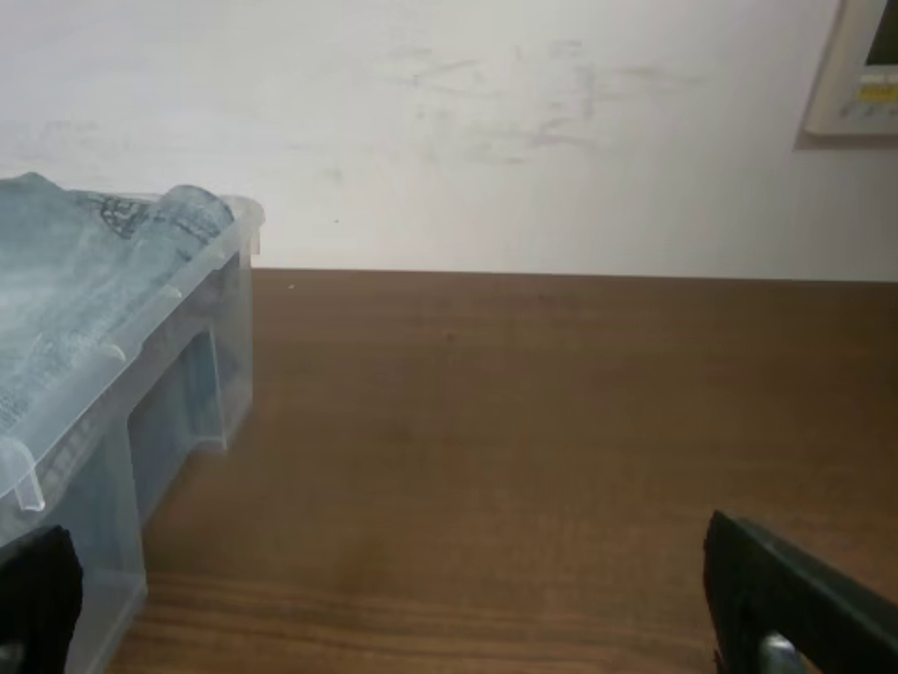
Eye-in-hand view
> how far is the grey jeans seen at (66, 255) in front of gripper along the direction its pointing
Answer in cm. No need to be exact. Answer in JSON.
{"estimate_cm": 25}
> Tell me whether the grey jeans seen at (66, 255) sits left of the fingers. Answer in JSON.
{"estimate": true}
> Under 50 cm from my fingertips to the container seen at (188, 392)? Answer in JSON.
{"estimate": true}
